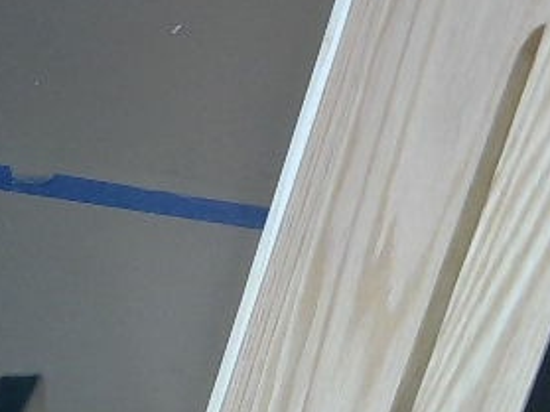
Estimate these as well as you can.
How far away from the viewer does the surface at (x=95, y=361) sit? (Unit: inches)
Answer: 15.2 in.
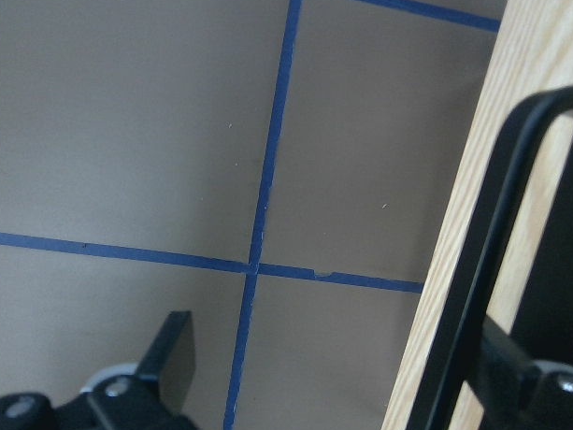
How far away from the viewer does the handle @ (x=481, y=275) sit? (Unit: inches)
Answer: 4.8 in.
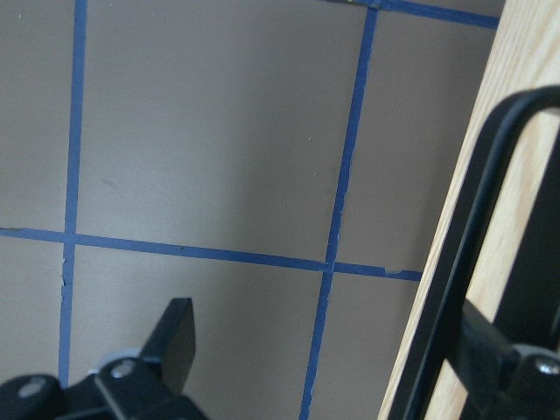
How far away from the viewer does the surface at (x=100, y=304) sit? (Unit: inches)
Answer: 15.2 in.
